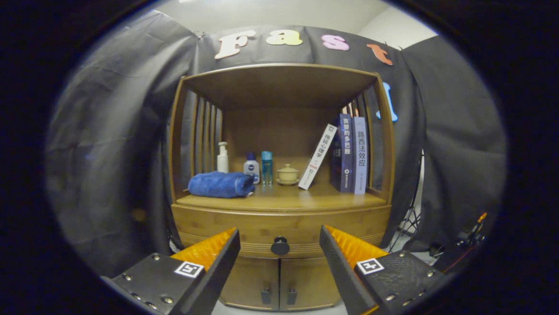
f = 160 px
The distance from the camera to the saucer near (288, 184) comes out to 559 mm.
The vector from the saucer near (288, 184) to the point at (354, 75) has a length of 465 mm.
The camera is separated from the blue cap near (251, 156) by 609 mm.
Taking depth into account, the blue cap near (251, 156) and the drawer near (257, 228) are 360 mm apart.
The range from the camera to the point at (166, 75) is 575 mm.
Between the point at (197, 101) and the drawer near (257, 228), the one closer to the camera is the drawer near (257, 228).
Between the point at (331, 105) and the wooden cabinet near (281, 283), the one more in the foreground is the wooden cabinet near (281, 283).
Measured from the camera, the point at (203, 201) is 345 mm away.
